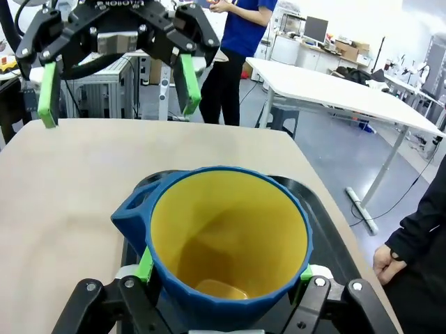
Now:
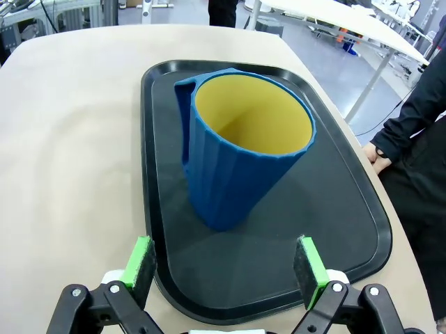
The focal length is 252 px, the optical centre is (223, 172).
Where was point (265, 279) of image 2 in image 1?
out of view
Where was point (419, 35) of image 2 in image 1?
[431, 102]
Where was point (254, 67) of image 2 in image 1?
hidden
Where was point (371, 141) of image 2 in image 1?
[385, 243]
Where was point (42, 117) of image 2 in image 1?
[34, 217]
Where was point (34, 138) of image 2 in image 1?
[23, 239]
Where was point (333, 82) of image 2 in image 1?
[349, 163]
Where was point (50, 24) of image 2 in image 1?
[70, 95]
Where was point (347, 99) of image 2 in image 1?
[364, 181]
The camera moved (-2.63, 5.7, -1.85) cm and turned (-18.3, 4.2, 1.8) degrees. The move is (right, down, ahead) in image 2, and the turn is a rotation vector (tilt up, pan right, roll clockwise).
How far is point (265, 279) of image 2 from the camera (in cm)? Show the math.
Same point in image 1: out of view, so can't triangulate
Depth by eye ≈ 20.5 cm
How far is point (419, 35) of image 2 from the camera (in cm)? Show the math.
Same point in image 1: (431, 102)
Lens distortion: too large to triangulate
Depth by eye ≈ 342.6 cm
